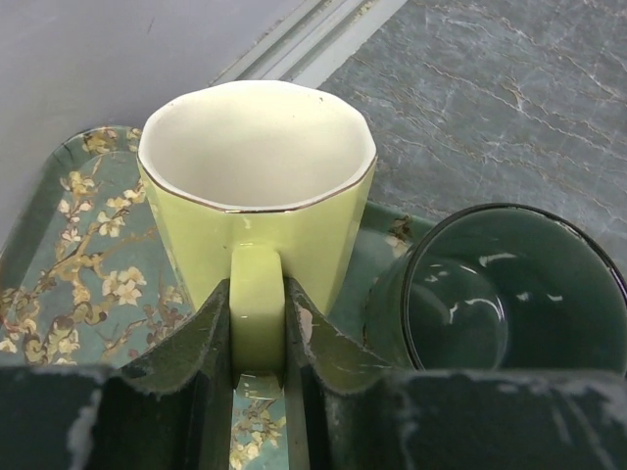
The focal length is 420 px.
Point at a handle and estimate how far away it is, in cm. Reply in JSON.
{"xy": [256, 284], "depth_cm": 12.4}
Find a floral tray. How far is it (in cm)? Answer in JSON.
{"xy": [79, 304], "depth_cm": 25.6}
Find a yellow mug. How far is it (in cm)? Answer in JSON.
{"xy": [259, 147], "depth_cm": 18.1}
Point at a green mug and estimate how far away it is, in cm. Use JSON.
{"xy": [501, 296], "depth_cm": 23.2}
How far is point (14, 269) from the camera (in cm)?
25.9
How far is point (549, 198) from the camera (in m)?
0.263
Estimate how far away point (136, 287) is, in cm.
25.7
